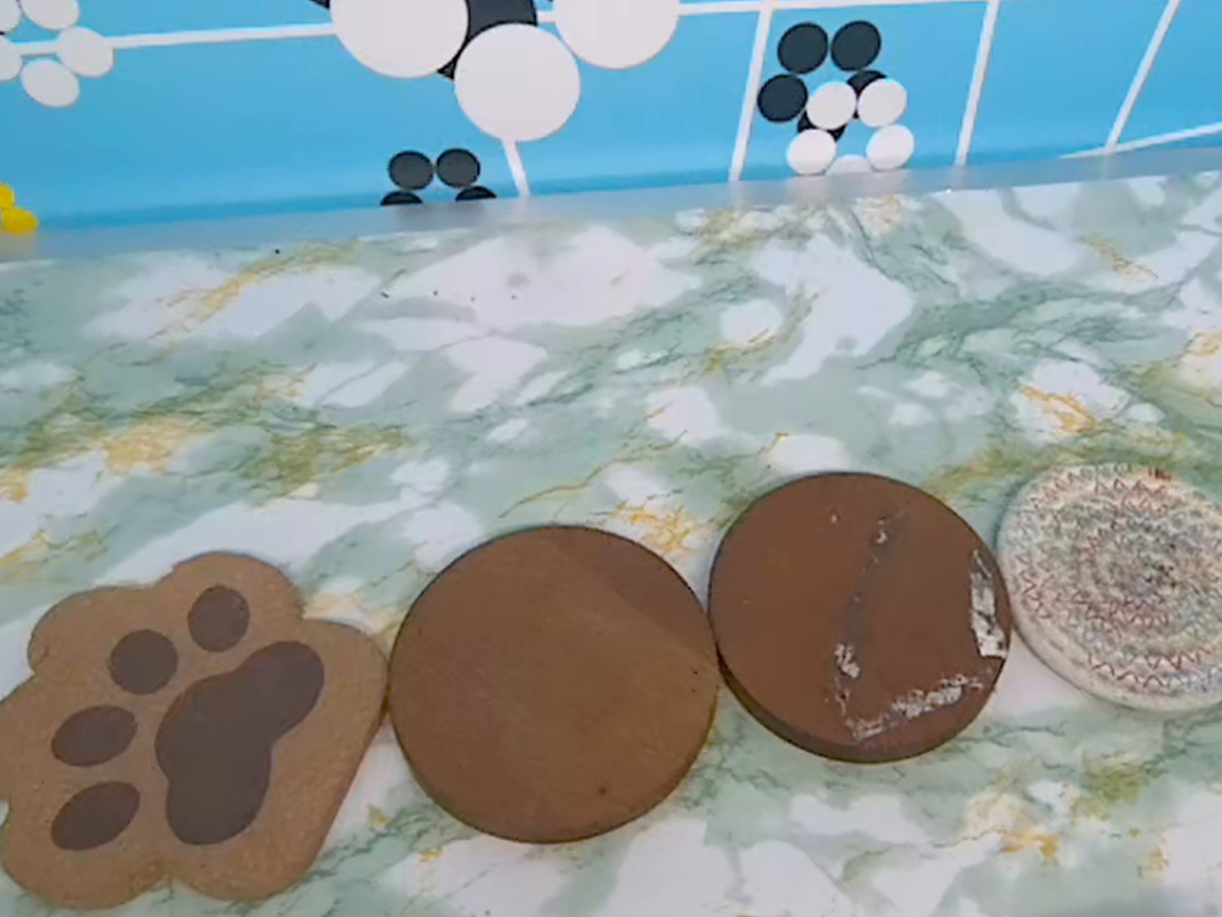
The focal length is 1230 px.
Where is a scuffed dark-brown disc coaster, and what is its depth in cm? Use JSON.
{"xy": [855, 614], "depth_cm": 43.7}
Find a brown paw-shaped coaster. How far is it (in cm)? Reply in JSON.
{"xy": [183, 747], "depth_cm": 39.1}
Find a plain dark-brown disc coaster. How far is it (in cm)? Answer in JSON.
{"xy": [553, 683], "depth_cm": 41.2}
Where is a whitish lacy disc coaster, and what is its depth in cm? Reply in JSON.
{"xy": [1144, 586], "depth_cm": 46.0}
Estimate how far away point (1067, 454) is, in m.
0.506
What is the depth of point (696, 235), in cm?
56.6
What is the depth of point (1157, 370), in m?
0.537
